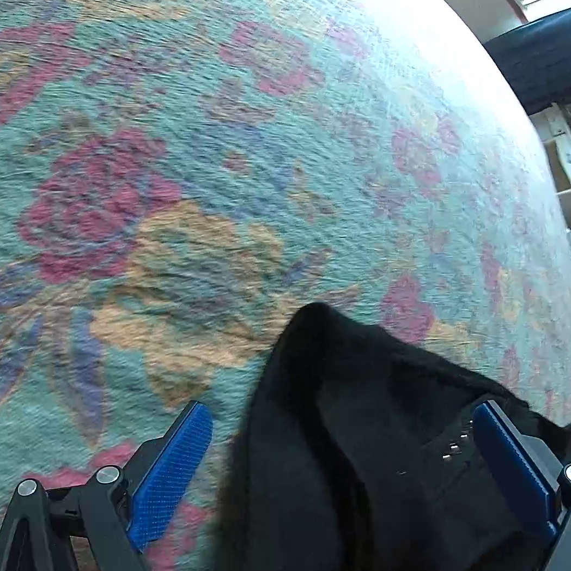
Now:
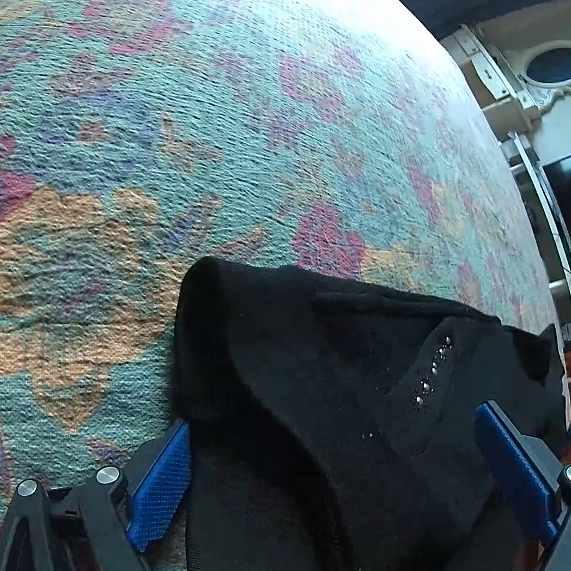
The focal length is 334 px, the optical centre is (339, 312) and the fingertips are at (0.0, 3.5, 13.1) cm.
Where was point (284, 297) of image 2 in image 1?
[368, 351]
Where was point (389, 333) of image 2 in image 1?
[437, 397]
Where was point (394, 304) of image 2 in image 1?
[446, 374]
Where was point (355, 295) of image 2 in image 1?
[418, 360]
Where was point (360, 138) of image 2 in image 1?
[448, 217]
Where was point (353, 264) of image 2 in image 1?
[421, 332]
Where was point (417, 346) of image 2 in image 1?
[455, 413]
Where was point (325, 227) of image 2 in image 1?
[406, 295]
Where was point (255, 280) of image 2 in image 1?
[351, 331]
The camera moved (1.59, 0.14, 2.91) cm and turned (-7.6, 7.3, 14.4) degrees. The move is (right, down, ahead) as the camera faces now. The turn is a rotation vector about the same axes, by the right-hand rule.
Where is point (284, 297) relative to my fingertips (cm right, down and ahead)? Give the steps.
Same point in image 1: (368, 351)
Lens distortion: small
With the camera's turn undone = (368, 351) rotated by (7.6, -7.3, -14.4) degrees = (329, 304)
Disparity in x = 329 - 284 = 45 px
Pixels from centre = 329 - 339 = -10 px
Depth = (focal length * move right - pixels from centre * move ahead) / disparity = (334 * 1.59 - (-10) * 2.91) / 45 = (531.06 - (-29.1)) / 45 = 560.16 / 45 = 12.4 cm
Right of the camera = (x - centre x) * depth / focal length = (284 - 339) * 12.4 / 334 = -2.0 cm
Down from the camera = (y - centre y) * depth / focal length = (297 - 312) * 12.4 / 334 = -0.6 cm
From the fingertips = (right, down, depth) - fingertips = (-2.0, -0.6, 12.4) - (0.0, 3.5, 13.1) = (-2.0, -4.1, -0.7) cm
Is that point where the fingertips would close? no
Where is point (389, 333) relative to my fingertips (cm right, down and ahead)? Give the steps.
Same point in image 1: (437, 397)
Lens distortion: too large to triangulate
Estimated depth ≈ 18.5 cm
Right of the camera = (x - centre x) * depth / focal length = (389 - 339) * 18.5 / 334 = 2.8 cm
Down from the camera = (y - centre y) * depth / focal length = (333 - 312) * 18.5 / 334 = 1.2 cm
From the fingertips = (right, down, depth) - fingertips = (2.8, 1.2, 18.5) - (0.0, 3.5, 13.1) = (2.8, -2.3, 5.4) cm
Is that point where the fingertips would close? no
